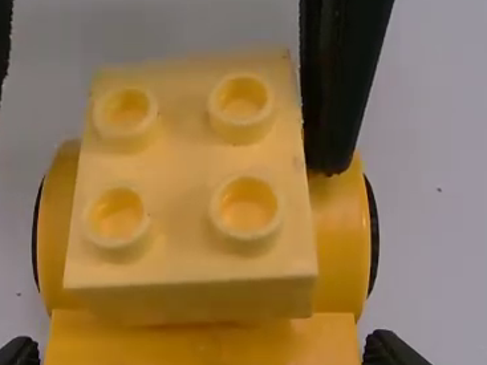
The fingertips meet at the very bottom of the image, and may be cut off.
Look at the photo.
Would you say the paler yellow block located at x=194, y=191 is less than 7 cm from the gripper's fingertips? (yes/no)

yes

